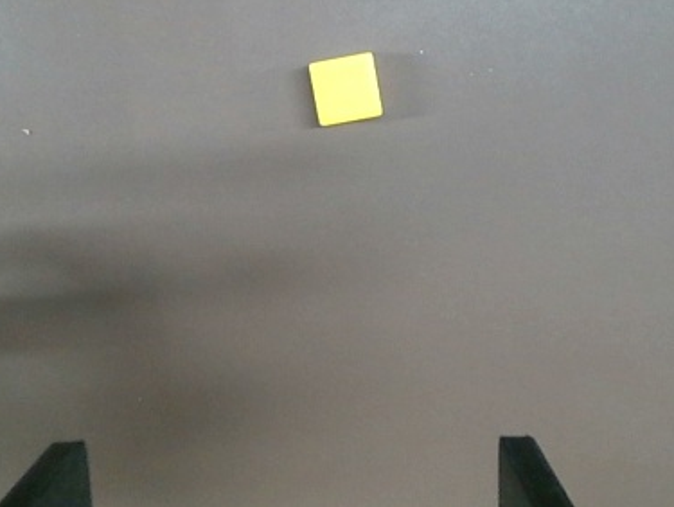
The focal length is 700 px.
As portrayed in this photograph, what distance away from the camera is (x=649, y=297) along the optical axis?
606 millimetres

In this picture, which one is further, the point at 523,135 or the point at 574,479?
the point at 574,479

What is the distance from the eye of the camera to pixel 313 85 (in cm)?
53.2

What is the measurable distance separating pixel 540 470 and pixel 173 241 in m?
0.52

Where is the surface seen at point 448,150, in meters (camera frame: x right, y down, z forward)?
(0.094, -0.087, 0.581)

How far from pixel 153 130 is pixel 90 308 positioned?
0.18 m

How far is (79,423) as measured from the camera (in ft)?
2.20

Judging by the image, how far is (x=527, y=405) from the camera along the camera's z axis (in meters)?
0.64

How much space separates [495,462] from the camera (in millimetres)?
658

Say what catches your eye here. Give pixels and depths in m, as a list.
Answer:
- block (345, 88): 0.530 m

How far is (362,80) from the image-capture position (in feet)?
1.73

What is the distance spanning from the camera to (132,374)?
65.5 centimetres

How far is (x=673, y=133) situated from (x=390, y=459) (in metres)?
0.38

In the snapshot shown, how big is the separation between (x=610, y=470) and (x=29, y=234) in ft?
1.87

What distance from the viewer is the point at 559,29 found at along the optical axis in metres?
0.55

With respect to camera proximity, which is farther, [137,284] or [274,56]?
[137,284]

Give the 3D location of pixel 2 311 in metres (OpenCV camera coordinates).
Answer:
(-0.308, 0.053, 0.646)

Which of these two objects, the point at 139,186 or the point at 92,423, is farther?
the point at 92,423
